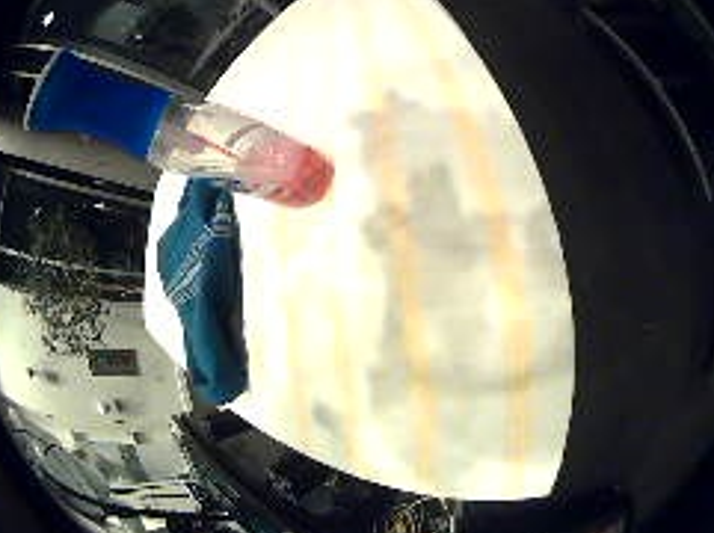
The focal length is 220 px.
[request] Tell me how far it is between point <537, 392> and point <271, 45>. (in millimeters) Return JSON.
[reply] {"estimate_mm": 785}
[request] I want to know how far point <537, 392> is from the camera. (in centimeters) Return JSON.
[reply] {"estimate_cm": 10.3}
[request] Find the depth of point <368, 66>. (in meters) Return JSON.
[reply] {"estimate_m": 0.189}
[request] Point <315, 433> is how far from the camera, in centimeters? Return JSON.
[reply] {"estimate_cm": 20.1}
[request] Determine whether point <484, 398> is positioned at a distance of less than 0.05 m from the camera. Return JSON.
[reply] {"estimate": false}
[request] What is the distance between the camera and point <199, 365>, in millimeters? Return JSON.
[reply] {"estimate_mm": 236}
